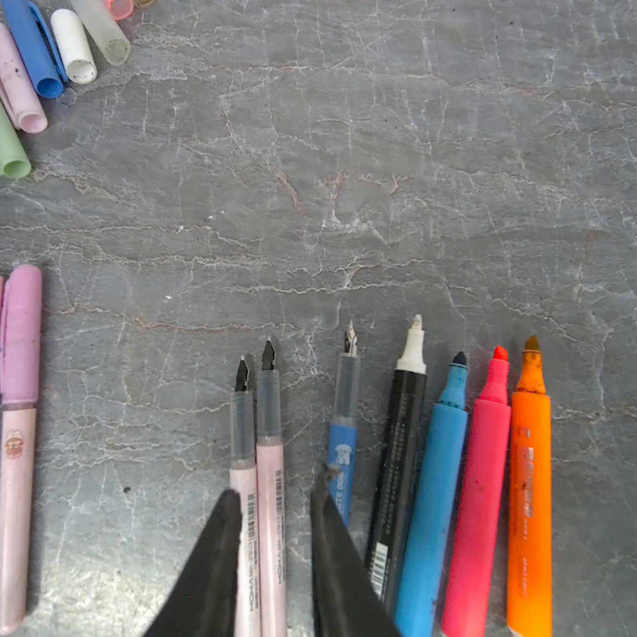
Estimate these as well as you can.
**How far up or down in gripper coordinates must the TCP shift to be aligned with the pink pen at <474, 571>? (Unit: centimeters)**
The TCP, moving up or down in gripper coordinates to center on the pink pen at <474, 571>, needs to go 6.7 cm down.

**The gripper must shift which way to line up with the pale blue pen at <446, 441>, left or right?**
Easy: right.

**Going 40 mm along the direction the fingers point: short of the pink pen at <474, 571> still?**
no

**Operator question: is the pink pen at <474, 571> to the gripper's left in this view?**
no

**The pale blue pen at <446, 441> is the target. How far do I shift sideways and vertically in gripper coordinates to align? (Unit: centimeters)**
Move the gripper 7.6 cm right and 3.0 cm down.

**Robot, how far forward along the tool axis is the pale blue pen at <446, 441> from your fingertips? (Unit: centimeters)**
5.5 cm from the fingertips.

